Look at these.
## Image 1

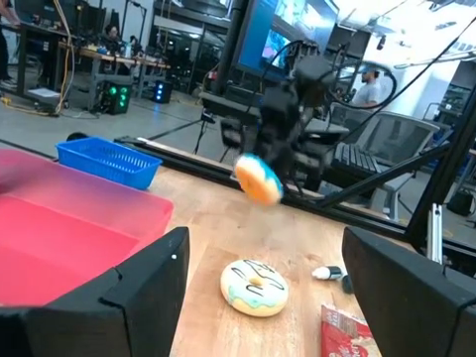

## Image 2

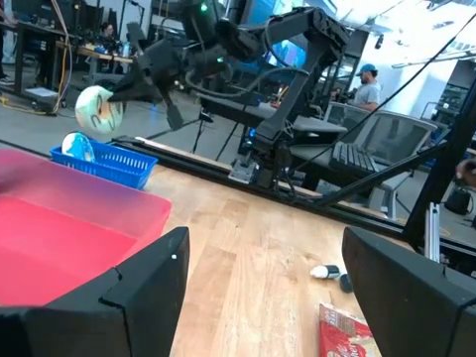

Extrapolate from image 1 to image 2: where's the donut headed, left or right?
left
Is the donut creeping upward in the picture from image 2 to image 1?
no
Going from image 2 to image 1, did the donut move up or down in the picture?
down
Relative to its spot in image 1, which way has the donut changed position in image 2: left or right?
left
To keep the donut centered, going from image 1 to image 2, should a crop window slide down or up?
up
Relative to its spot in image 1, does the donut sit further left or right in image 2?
left
